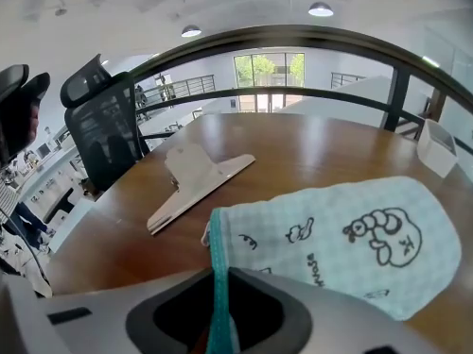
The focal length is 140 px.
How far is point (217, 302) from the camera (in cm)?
8.8
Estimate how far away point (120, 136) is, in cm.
60.0
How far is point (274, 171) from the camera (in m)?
0.194
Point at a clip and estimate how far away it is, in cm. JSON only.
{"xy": [193, 183], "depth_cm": 18.5}
